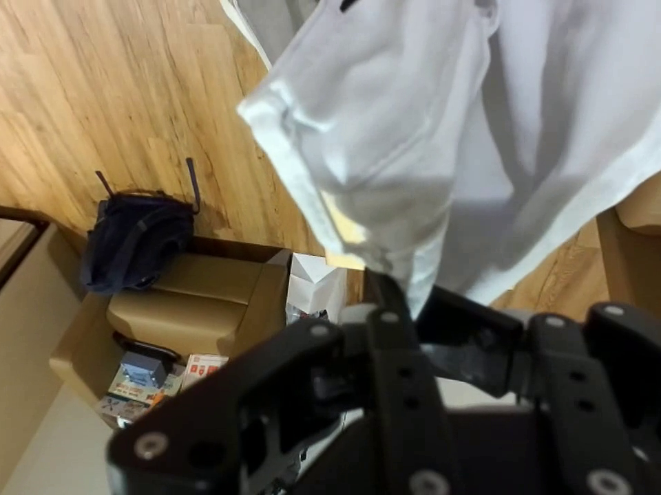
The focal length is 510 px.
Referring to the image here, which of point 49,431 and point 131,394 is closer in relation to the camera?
point 131,394

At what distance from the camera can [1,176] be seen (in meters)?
2.114

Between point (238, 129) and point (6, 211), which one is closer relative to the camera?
point (238, 129)

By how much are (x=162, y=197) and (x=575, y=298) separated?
1686mm

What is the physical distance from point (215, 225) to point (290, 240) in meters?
0.325

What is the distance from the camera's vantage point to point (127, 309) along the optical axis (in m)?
1.927

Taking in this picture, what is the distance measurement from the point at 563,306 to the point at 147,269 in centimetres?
164.5

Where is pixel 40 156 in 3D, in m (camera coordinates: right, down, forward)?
(-1.160, -0.365, 1.967)

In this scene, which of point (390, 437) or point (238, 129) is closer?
point (390, 437)

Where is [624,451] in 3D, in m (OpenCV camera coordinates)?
(0.043, 0.030, 0.076)

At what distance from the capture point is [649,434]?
4.15 inches

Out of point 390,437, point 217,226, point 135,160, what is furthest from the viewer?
point 217,226

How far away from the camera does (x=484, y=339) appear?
0.401ft

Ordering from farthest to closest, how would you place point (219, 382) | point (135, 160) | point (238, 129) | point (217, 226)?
point (217, 226) → point (135, 160) → point (238, 129) → point (219, 382)

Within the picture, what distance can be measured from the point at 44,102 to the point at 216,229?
0.788 metres

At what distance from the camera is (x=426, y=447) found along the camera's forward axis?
0.078 metres

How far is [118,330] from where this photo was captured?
2.002m

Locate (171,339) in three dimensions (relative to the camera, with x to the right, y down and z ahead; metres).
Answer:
(-0.630, 0.363, 1.963)

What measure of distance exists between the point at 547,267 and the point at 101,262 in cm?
164.9

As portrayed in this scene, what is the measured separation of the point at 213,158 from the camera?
1.811 m

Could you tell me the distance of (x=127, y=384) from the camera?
202.1 centimetres

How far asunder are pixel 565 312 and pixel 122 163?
1860 mm

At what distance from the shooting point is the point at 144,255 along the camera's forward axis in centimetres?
188.3
